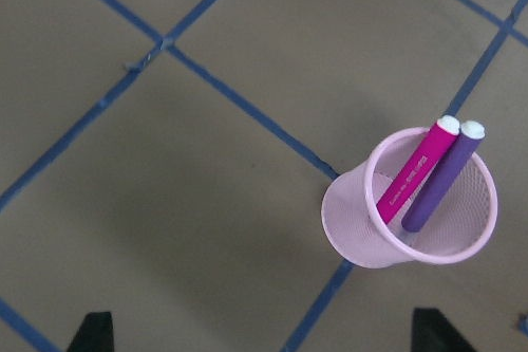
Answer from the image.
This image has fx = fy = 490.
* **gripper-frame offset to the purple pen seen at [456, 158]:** Right 5 inches; up 1 inch; forward 6 inches.
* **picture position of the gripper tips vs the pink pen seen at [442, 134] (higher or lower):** Lower.
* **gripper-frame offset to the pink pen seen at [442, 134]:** Right 5 inches; up 2 inches; forward 6 inches.
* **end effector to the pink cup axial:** 7 inches.
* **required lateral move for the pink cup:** Right.
